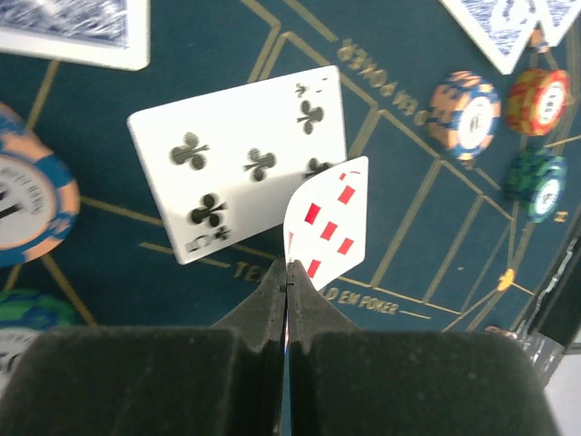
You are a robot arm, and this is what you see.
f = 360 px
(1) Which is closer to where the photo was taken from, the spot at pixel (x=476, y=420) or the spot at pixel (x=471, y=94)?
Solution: the spot at pixel (x=476, y=420)
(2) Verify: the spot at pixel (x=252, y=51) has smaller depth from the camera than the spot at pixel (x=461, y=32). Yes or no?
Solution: yes
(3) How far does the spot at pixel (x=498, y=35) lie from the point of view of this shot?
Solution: 193 mm
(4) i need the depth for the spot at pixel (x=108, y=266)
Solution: 135 mm
